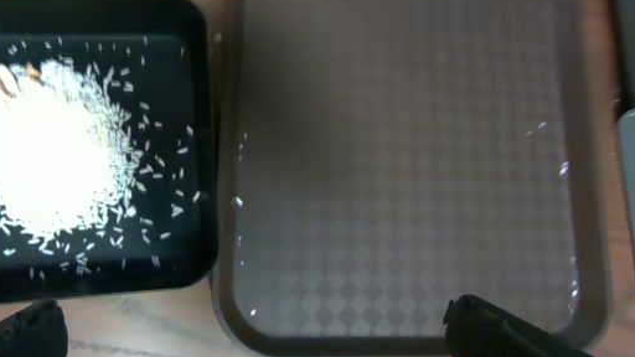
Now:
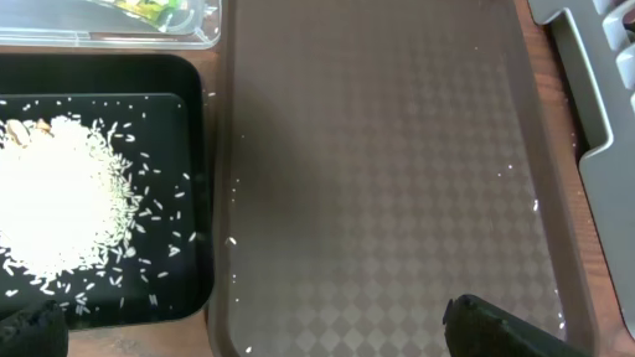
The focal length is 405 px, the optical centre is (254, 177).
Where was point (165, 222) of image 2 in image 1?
[167, 180]
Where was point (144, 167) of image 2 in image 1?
[144, 120]
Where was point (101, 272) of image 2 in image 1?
[101, 232]
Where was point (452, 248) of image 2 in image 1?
[469, 212]
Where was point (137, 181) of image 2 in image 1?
[136, 135]
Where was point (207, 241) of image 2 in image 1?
[212, 201]
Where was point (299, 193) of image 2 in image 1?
[311, 151]
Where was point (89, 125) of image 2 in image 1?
[83, 72]
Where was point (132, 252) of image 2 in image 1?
[132, 211]
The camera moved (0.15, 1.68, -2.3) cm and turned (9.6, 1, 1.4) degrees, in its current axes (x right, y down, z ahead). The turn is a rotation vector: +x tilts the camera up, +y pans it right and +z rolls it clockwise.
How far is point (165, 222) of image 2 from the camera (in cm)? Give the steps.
In image 1: (167, 180)
Lens distortion: small
Without the rotation = (167, 180) rotated by (-9.6, -1, -1.4) degrees = (159, 251)
Shift in y = 251 - 222 = 29 px
Pixels from centre = 251 - 177 = 74 px
Depth = (focal length * move down - pixels from centre * move ahead) / shift = (405 * 1.68 - 74 * (-2.3)) / 29 = (680.4 - (-170.2)) / 29 = 850.6 / 29 = 29.3 cm
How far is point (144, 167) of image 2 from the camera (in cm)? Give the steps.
In image 1: (144, 120)
Lens distortion: small
Without the rotation = (144, 120) rotated by (-9.6, -1, -1.4) degrees = (137, 191)
Shift in y = 191 - 167 = 24 px
Pixels from centre = 191 - 177 = 14 px
Depth = (focal length * move down - pixels from centre * move ahead) / shift = (405 * 1.68 - 14 * (-2.3)) / 24 = (680.4 - (-32.2)) / 24 = 712.6 / 24 = 29.7 cm
